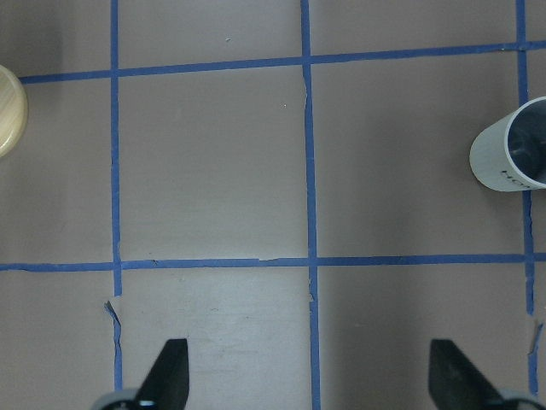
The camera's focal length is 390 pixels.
Question: Give me the direct distance from point (x=340, y=318) to point (x=392, y=75). Answer in inches.
Answer: 11.4 inches.

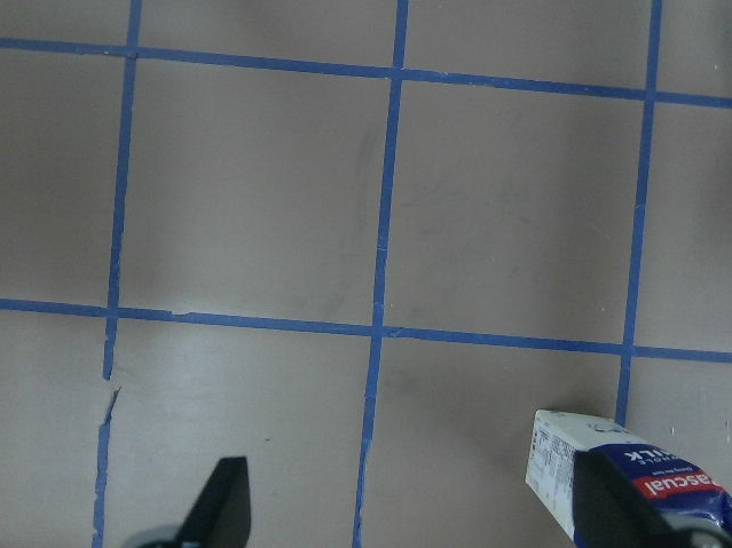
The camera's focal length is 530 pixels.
Question: Give me the direct distance from point (x=664, y=359) to point (x=339, y=249). Answer in inches.
Answer: 12.8 inches.

